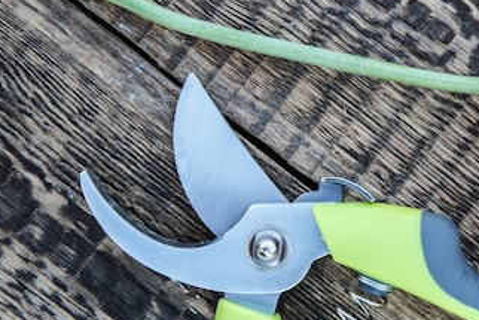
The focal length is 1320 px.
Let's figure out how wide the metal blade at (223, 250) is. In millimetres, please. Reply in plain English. From the image, the width of the metal blade at (223, 250) is estimated at 27 millimetres.
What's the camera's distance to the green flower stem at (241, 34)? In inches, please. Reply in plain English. Along the camera's viewing axis, the green flower stem at (241, 34) is 15.6 inches out.
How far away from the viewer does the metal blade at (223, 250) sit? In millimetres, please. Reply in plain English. The camera is separated from the metal blade at (223, 250) by 393 millimetres.
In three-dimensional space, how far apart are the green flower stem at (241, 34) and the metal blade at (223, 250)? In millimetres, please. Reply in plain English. The 3D distance between the green flower stem at (241, 34) and the metal blade at (223, 250) comes to 65 millimetres.
